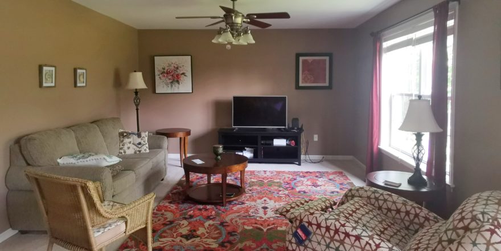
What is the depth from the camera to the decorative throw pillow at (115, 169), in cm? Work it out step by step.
Opposite edges: (110, 173), (122, 166)
Actual size parallel to the image plane ≈ 14.2 cm
Apparent size = √((122 - 110)² + (173 - 166)²) = 14 px
Focal length ≈ 350 px
Distance from the camera = focal length × actual size / apparent size = 350 × 14.2 / 14 = 355.0 cm
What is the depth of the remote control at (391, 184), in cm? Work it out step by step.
Opposite edges: (383, 181), (401, 185)
Actual size parallel to the image plane ≈ 15.4 cm
Apparent size = √((401 - 383)² + (185 - 181)²) = 18 px
Distance from the camera = focal length × actual size / apparent size = 350 × 15.4 / 18 = 299.4 cm
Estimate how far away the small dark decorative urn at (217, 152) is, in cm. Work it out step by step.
Opposite edges: (218, 144), (218, 160)
Actual size parallel to the image plane ≈ 18.8 cm
Apparent size = 160 - 144 = 16 px
Distance from the camera = focal length × actual size / apparent size = 350 × 18.8 / 16 = 411.2 cm
